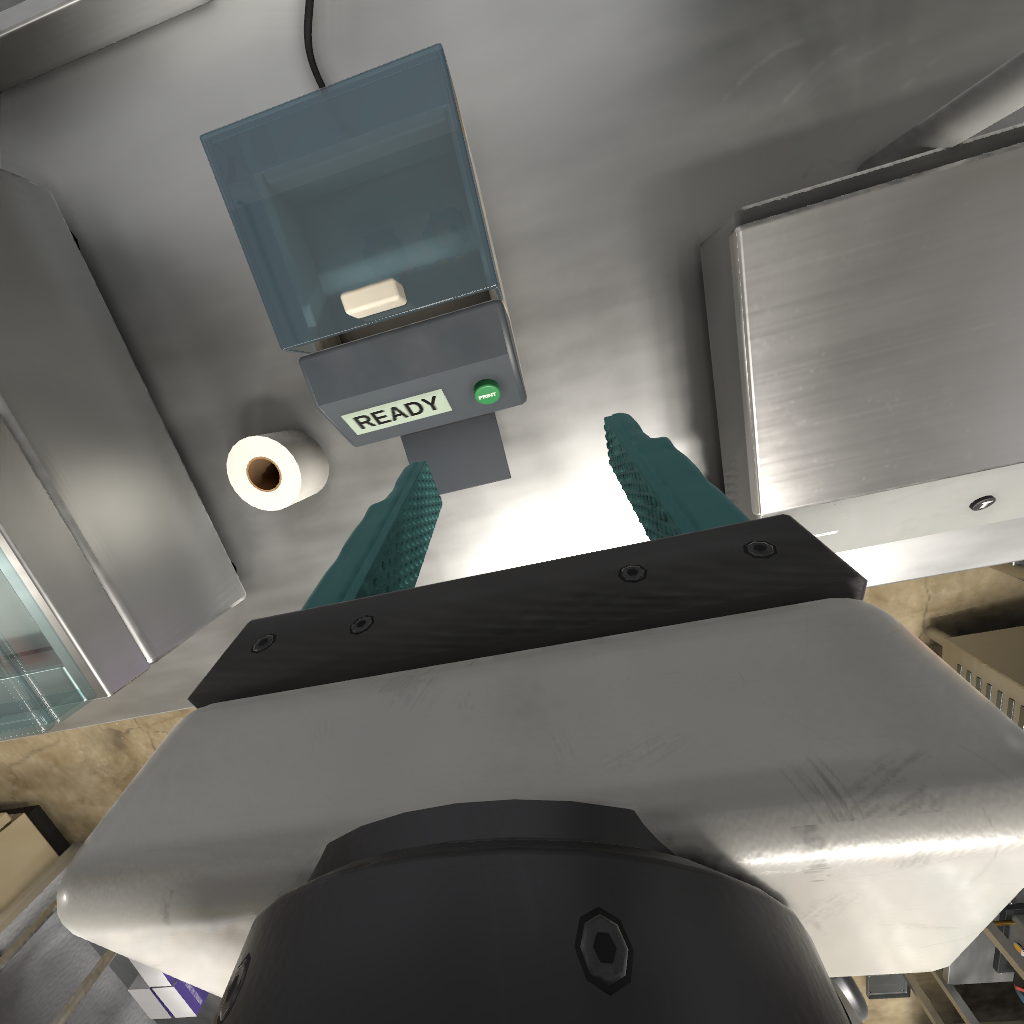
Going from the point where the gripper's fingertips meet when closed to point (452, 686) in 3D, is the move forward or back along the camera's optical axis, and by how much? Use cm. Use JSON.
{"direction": "back", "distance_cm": 12.8}

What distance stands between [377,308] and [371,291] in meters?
0.011

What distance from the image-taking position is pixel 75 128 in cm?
38.3

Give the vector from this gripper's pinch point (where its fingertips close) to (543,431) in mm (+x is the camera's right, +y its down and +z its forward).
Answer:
(32, -67, 258)

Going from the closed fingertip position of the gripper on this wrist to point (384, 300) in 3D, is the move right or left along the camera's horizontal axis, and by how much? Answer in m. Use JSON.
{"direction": "left", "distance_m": 0.089}

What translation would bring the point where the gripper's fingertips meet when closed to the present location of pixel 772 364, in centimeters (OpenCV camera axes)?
(20.3, -9.4, 12.9)

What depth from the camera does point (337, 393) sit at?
1.049 ft

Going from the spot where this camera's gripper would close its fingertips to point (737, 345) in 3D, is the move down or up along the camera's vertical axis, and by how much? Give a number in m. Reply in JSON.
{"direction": "up", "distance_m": 0.120}

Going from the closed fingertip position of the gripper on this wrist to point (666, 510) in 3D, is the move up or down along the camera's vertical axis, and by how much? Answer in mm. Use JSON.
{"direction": "down", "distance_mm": 22}

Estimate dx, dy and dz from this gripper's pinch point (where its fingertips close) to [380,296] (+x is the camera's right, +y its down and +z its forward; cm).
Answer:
(-9.1, -12.1, 8.1)

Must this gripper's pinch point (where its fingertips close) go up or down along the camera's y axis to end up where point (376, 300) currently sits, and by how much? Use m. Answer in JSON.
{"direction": "up", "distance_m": 0.119}

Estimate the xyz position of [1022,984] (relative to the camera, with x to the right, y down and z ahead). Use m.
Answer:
(1.941, 1.796, 1.507)

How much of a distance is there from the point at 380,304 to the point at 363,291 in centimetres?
1.3

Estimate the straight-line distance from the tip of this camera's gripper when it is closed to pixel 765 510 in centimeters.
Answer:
27.4

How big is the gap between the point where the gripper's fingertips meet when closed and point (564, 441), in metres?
0.271

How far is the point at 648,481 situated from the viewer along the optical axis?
0.116 m

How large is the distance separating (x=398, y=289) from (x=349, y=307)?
1.40 inches

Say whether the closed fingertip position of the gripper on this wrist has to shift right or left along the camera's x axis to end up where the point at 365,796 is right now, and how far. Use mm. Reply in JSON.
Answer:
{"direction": "left", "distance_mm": 20}

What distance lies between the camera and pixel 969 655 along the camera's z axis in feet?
4.156

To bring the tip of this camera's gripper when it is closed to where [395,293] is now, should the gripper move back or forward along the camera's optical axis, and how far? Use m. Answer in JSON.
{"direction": "forward", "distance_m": 0.080}
